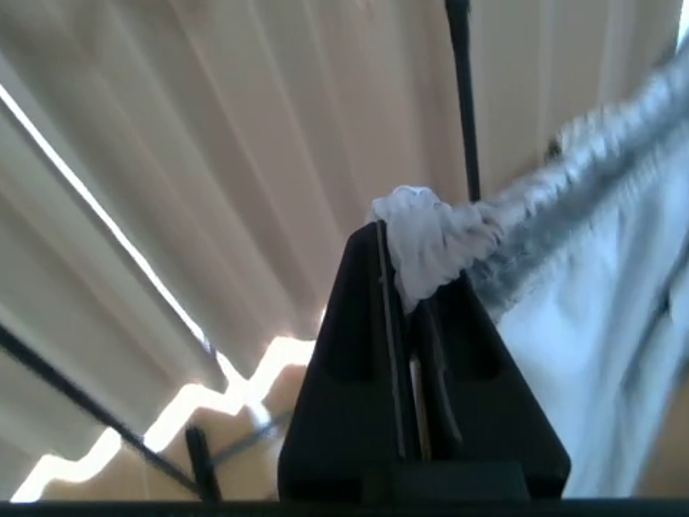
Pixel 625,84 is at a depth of 123.1 cm.
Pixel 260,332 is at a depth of 122.3 cm.
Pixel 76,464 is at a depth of 122.5 cm.
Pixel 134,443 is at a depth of 86.3 cm.
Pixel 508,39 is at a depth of 99.5 cm.
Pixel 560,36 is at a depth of 104.3 cm.
